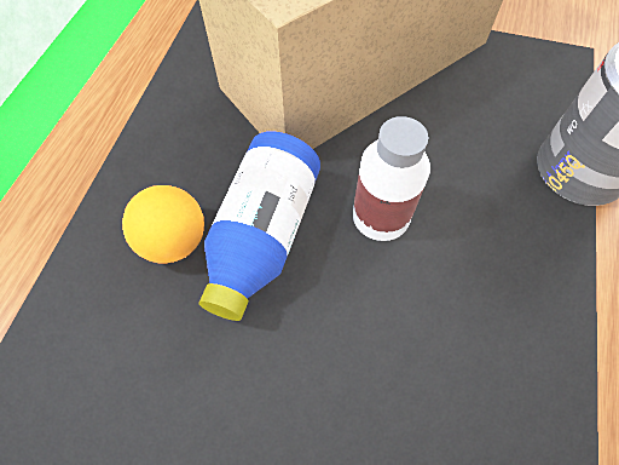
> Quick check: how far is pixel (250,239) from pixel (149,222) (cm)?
Approx. 7.0 cm.
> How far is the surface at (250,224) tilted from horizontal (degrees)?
Approx. 9°.
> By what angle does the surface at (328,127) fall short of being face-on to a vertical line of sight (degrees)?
Approx. 90°.
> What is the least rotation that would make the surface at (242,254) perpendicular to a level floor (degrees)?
Approx. 56°.
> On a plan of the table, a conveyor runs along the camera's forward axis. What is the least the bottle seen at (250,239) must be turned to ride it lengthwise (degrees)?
Approx. 18°.
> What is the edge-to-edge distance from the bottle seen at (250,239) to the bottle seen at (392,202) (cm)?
Approx. 3.2 cm.
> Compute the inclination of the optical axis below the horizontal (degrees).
Approx. 63°.
